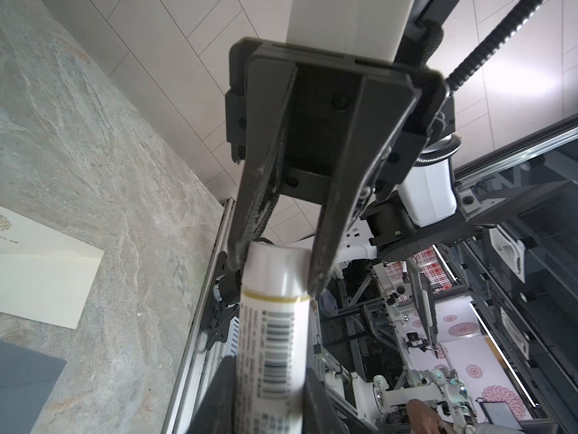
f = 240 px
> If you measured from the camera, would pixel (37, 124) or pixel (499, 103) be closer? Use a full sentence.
Of pixel (37, 124) and pixel (499, 103), the one in front from the camera's view is pixel (37, 124).
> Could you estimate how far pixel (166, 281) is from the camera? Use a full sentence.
Looking through the camera, pixel (166, 281) is about 42.1 centimeters away.
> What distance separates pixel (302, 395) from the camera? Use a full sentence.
The distance from the camera to pixel (302, 395) is 7.7 centimeters.
